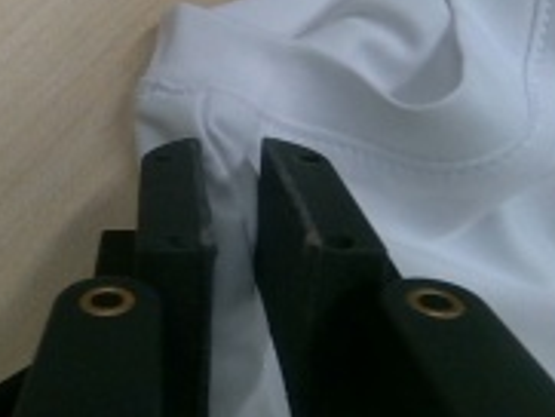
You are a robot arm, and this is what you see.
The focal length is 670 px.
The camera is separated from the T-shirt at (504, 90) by ten centimetres.
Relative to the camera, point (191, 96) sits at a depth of ten centimetres.
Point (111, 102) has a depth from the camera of twelve centimetres.
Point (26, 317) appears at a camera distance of ten centimetres.
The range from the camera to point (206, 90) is eleven centimetres.
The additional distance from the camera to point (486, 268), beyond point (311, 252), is four centimetres.
